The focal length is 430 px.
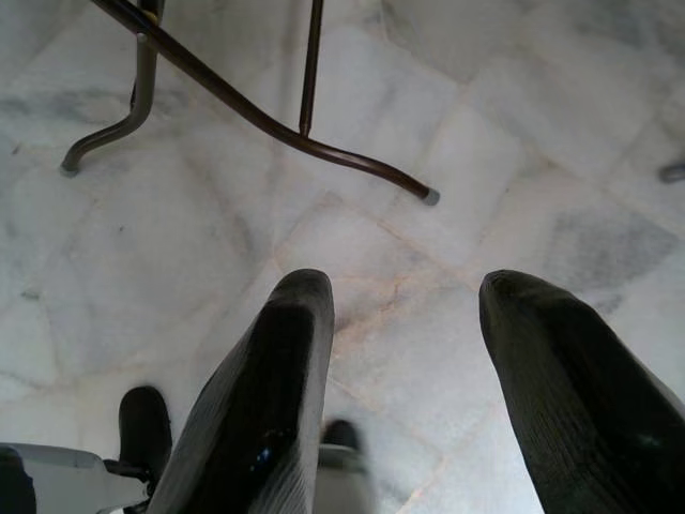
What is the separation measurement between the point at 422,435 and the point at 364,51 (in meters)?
0.667

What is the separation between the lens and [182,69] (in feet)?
1.505

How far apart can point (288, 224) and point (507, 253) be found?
35.5 cm

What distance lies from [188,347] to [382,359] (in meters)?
0.303

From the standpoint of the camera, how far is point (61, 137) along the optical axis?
806 millimetres

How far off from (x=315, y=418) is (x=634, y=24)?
3.680ft

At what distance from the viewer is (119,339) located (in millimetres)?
686

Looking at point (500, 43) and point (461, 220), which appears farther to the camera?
point (500, 43)

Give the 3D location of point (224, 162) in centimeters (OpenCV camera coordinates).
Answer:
(-20.8, -16.0, 75.2)

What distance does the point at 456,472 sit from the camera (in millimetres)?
602

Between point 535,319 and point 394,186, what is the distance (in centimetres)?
65.9

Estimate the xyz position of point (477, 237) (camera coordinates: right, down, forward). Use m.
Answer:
(0.215, -0.027, 0.689)

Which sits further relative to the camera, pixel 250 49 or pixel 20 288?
pixel 250 49

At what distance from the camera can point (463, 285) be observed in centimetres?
67.0

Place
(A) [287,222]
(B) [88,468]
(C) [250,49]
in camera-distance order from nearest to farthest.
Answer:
(B) [88,468]
(A) [287,222]
(C) [250,49]

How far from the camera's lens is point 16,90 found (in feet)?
2.820

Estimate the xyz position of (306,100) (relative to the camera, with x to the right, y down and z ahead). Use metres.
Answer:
(-0.053, -0.221, 0.617)

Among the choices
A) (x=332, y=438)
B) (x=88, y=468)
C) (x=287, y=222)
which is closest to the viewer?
(x=88, y=468)

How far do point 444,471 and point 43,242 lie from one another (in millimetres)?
744

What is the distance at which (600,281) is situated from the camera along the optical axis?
2.171 ft

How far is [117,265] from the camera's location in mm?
717

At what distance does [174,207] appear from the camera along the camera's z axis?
73.6cm

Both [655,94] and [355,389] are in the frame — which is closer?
[355,389]
